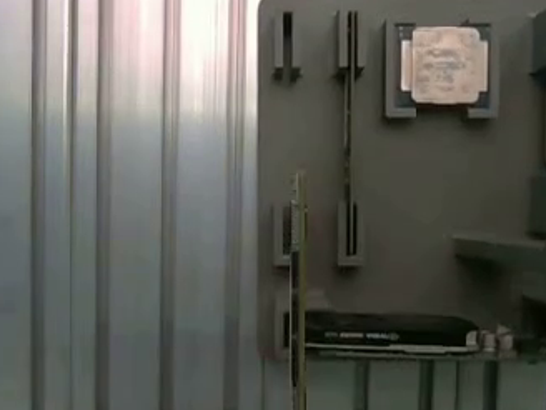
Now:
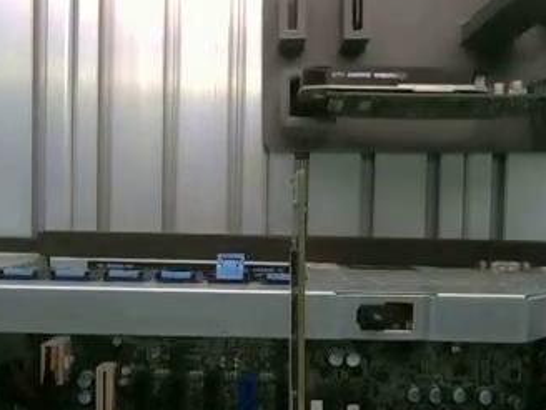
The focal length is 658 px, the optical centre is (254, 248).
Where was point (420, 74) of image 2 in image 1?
[412, 331]
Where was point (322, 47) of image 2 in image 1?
[316, 261]
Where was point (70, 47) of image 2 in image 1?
[68, 255]
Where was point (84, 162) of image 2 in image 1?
[82, 368]
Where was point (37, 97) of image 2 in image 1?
[35, 304]
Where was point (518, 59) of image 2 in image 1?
[511, 271]
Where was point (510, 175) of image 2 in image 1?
[502, 381]
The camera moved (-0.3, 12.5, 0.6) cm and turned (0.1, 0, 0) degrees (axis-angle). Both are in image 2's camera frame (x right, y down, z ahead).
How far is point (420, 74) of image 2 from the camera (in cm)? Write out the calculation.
In image 1: (412, 331)
Lens distortion: small
Without the rotation = (412, 331) rotated by (-0.1, 0, 0) degrees = (412, 332)
Disparity in y = 332 - 74 = 258 px
Pixels from centre = 332 - 248 = 84 px
Depth = (focal length * move down - pixels from centre * move ahead) / disparity = (658 * 12.5 - 84 * 0.6) / 258 = (8225 - 50.4) / 258 = 8174.6 / 258 = 31.7 cm
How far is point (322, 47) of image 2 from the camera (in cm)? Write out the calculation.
In image 1: (316, 261)
Lens distortion: small
Without the rotation = (316, 261) rotated by (-0.1, 0, 0) degrees = (316, 262)
Disparity in y = 262 - 47 = 215 px
Pixels from centre = 262 - 248 = 14 px
Depth = (focal length * move down - pixels from centre * move ahead) / disparity = (658 * 12.5 - 14 * 0.6) / 215 = (8225 - 8.4) / 215 = 8216.6 / 215 = 38.2 cm
